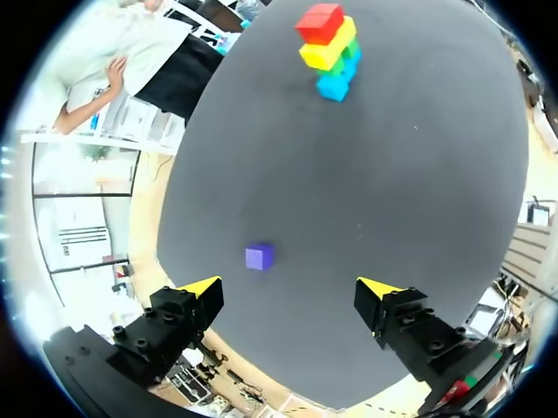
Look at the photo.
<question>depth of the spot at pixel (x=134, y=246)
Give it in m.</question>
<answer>About 2.398 metres.</answer>
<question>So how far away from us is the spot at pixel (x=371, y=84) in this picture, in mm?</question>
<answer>194 millimetres.</answer>
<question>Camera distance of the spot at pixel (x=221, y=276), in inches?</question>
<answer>12.6 inches or so.</answer>
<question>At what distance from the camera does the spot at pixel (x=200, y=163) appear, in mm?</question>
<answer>Looks like 342 millimetres.</answer>
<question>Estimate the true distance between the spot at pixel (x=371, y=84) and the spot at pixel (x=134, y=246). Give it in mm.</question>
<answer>I get 3693 millimetres.</answer>
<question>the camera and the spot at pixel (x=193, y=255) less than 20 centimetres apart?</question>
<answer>no</answer>
